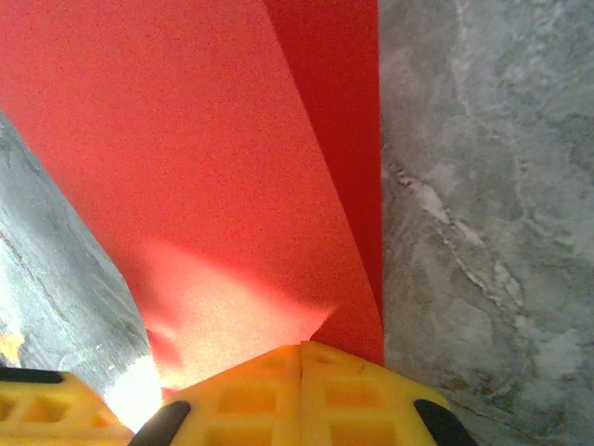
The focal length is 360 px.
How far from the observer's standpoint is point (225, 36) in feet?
0.243

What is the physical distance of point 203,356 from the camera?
12.6 centimetres

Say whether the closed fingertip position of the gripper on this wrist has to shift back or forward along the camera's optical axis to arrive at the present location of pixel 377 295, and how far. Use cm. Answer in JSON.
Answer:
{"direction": "back", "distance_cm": 1.9}

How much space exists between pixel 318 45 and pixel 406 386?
0.210ft

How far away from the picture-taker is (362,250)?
7.3 cm

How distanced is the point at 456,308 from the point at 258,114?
0.054m

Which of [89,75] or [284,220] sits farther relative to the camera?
[89,75]

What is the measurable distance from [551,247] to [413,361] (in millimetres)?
36

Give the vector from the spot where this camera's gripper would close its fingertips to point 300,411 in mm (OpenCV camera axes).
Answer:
(-1, -4, -32)

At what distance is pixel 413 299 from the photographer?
70 millimetres

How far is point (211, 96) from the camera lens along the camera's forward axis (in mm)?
82

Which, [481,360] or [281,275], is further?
[281,275]

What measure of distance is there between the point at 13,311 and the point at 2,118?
0.186 metres

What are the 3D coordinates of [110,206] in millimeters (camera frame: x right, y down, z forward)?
(-67, -6, 129)

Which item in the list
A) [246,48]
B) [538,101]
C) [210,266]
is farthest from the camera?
[210,266]

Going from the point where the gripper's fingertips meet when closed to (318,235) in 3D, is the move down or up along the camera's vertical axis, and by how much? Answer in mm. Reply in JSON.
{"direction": "up", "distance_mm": 33}

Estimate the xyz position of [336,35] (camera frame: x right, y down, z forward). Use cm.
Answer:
(0.6, -3.2, 6.1)

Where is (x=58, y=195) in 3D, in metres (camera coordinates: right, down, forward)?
(-0.104, -0.012, 0.156)

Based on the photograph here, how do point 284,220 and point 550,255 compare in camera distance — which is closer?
point 550,255

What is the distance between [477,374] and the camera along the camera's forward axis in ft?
0.221

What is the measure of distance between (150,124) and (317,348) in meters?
0.074

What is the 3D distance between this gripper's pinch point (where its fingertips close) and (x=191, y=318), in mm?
46

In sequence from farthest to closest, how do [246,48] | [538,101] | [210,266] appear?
[210,266], [246,48], [538,101]

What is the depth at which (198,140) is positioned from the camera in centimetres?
9.0

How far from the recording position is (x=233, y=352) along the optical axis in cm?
11.4

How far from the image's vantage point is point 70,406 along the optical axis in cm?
11.0

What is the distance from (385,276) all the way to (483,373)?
2.5 centimetres
